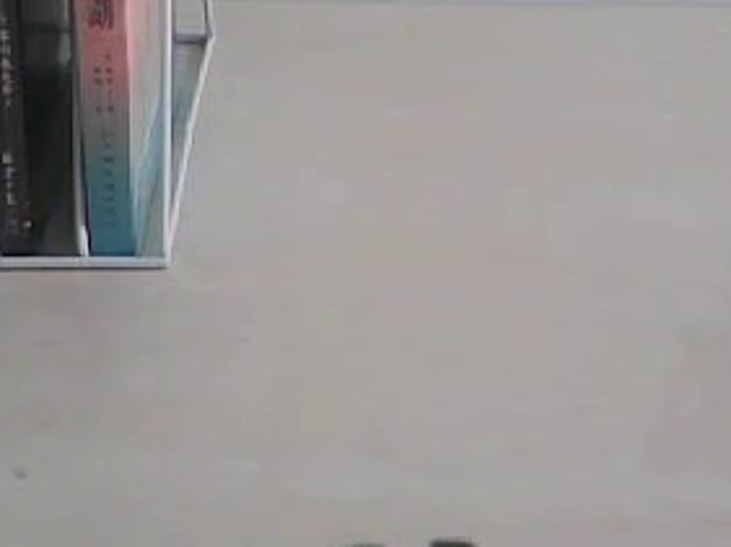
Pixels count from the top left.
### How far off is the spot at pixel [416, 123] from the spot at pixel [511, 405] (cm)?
Looks like 19.4 centimetres.

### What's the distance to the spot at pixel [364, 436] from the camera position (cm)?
Depth: 39.0 centimetres.

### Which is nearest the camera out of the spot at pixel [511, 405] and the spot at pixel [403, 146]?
The spot at pixel [511, 405].

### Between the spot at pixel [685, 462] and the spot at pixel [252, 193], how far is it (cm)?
Straight line: 21.1 centimetres.

